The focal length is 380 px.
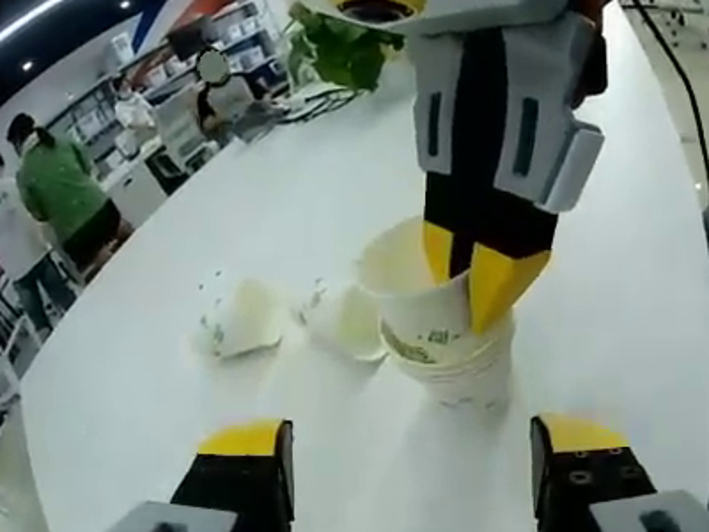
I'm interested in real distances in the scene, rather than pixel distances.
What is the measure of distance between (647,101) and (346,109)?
70.8 centimetres

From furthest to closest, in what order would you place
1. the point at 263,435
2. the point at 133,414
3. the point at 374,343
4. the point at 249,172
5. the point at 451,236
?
the point at 249,172 > the point at 133,414 > the point at 374,343 > the point at 451,236 > the point at 263,435

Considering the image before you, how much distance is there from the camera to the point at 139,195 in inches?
94.96

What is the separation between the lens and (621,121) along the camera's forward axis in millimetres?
407

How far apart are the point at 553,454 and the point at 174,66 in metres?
5.729

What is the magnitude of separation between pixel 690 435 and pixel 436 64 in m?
0.268

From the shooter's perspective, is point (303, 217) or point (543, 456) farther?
point (303, 217)

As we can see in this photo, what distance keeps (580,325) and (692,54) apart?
3.988 meters

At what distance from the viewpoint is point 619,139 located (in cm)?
38.3

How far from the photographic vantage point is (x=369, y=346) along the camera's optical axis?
1.020 feet

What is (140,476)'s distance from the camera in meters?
0.323

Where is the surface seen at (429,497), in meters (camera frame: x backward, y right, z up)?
(-0.215, 0.045, -0.156)

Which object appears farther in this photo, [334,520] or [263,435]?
[334,520]

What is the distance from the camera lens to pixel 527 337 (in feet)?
0.876

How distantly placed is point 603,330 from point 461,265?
0.164 m

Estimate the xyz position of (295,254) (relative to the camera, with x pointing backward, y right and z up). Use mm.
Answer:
(-498, -79, 15)

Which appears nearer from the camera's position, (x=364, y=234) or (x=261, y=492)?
(x=261, y=492)

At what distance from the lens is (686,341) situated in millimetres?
191

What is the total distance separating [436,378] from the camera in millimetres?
188

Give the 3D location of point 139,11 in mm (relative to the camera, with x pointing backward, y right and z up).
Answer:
(-3849, -3314, 3564)

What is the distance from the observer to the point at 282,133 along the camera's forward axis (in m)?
0.982

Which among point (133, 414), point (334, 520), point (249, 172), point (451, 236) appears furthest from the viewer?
point (249, 172)

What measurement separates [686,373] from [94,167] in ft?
16.420
